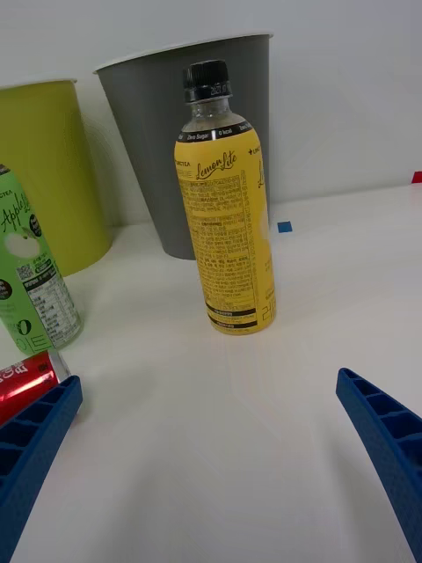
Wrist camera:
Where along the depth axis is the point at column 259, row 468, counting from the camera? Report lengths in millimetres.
I'd estimate 200 mm.
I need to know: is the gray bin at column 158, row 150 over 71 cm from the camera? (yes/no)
no
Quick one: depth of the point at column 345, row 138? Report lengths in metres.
0.529 m, roughly.
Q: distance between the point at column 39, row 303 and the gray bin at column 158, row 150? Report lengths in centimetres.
I'd say 20.1 cm.
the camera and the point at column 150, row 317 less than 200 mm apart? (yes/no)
no
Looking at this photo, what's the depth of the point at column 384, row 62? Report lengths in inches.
That's 18.7 in.
